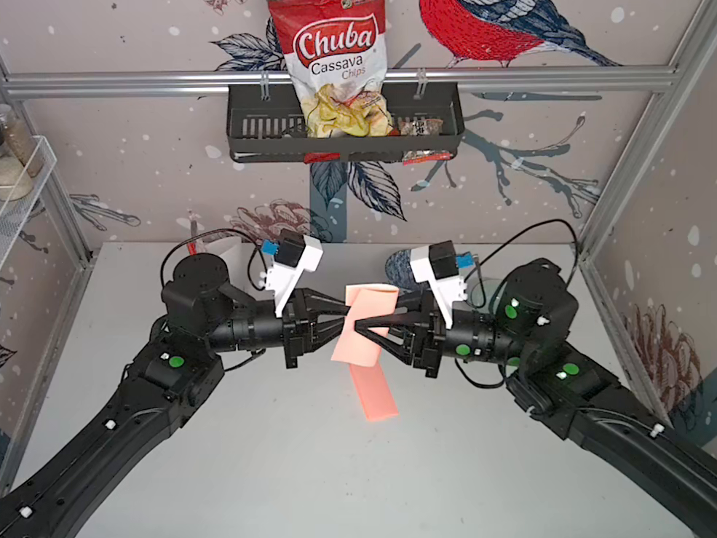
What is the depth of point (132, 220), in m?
1.224
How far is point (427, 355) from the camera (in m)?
0.608
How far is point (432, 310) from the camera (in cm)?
60.3
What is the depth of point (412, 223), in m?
1.235
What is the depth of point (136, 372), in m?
0.546
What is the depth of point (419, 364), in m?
0.613
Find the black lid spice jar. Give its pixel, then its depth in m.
(4, 177), 0.842 m
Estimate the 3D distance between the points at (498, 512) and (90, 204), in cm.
102.5
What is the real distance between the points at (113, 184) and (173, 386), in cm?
76.2
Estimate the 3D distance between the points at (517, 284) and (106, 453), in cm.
43.2
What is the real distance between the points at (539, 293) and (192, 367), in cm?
36.4
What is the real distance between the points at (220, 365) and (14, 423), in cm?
65.8
